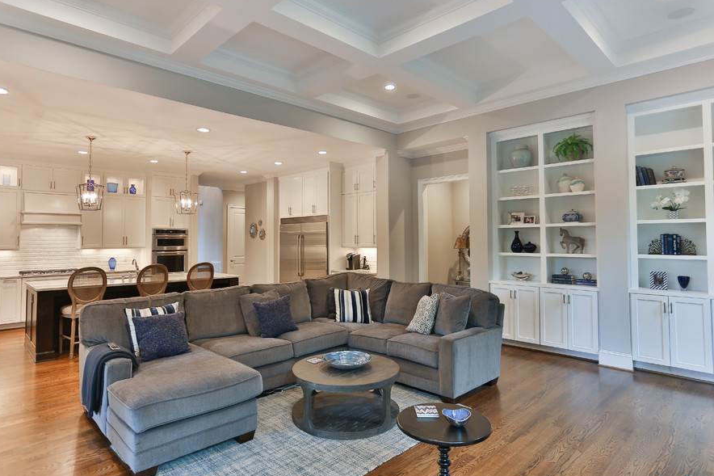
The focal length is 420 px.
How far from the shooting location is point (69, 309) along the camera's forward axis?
4835mm

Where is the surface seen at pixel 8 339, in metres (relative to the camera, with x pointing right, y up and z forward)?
(-4.80, -1.40, 5.72)

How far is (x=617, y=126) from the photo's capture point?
441 centimetres

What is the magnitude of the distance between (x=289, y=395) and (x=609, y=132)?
4202 mm

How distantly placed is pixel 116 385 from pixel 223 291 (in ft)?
5.13

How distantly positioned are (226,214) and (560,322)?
309 inches

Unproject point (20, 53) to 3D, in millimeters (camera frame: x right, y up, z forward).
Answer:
(-2598, 1424, 3163)

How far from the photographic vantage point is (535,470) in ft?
8.34

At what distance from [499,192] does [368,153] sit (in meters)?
2.05

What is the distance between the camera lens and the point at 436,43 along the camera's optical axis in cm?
361

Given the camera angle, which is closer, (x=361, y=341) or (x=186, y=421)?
(x=186, y=421)

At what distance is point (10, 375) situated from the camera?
166 inches

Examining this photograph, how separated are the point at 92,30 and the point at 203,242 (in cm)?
737

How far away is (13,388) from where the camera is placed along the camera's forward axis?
151 inches

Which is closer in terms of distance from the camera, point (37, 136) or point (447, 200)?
point (37, 136)

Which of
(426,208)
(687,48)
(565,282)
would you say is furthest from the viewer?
(426,208)

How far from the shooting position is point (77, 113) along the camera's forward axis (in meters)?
4.35

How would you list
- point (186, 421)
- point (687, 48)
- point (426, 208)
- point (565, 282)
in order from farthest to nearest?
1. point (426, 208)
2. point (565, 282)
3. point (687, 48)
4. point (186, 421)

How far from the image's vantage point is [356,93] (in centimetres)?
533

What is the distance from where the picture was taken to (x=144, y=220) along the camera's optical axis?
778 centimetres

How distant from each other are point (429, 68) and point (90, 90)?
10.8ft

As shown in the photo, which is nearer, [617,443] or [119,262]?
[617,443]

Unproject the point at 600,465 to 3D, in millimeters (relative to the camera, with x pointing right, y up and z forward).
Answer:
(1493, -1390, 2608)
